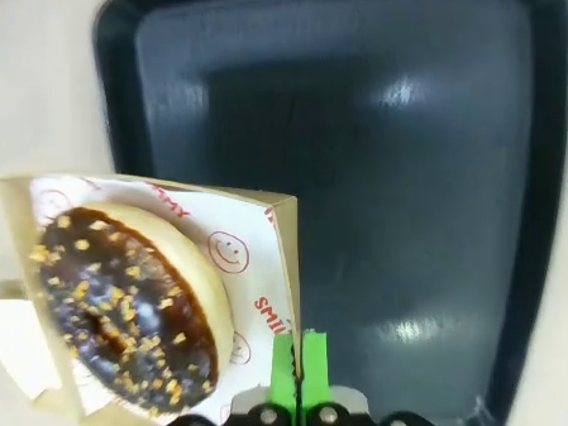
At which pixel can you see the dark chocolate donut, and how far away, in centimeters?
[132,311], 13.7 centimeters

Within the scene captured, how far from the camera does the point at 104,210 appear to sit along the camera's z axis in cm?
14.4

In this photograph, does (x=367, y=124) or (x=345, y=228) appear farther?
(x=345, y=228)

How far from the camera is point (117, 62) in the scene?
0.267 metres

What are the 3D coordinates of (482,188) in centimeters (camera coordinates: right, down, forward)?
(12.9, -1.7, 28.1)

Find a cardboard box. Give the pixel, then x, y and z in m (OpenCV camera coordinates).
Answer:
[286,255], at (0.001, 0.014, 0.144)

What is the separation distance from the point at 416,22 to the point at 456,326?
0.725ft

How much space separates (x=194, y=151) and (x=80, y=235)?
16.4cm

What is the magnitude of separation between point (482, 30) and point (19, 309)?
41.8cm

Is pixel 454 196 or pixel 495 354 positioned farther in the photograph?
pixel 495 354

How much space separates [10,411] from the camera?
46.9 centimetres

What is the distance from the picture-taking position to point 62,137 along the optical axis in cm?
30.8

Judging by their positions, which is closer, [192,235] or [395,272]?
[192,235]

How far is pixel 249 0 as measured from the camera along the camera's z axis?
25.6cm

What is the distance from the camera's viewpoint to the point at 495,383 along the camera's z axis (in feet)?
1.110

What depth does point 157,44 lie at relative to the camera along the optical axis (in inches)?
10.75

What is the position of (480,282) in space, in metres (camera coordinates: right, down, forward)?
(0.141, 0.049, 0.308)

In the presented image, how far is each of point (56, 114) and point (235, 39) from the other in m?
0.144

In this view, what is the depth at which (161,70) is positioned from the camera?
0.279 metres
